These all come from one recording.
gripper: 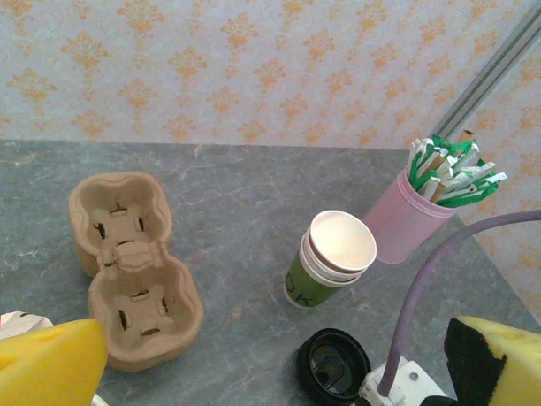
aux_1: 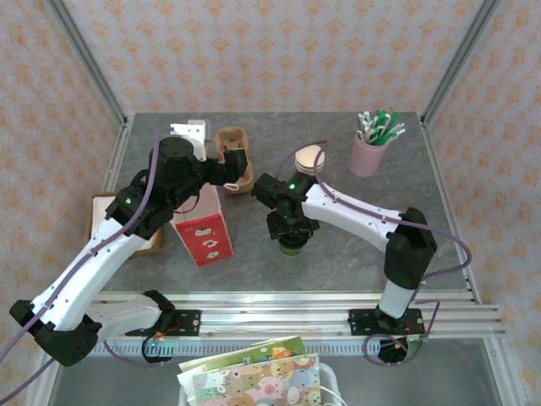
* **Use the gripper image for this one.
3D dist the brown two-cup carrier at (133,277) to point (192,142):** 350 mm
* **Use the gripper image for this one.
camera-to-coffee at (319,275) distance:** 422 mm
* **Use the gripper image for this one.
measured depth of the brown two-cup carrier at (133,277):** 378 mm
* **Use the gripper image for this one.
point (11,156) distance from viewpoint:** 526 mm
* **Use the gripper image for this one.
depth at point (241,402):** 405 mm
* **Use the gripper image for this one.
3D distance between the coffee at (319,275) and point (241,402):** 176 mm
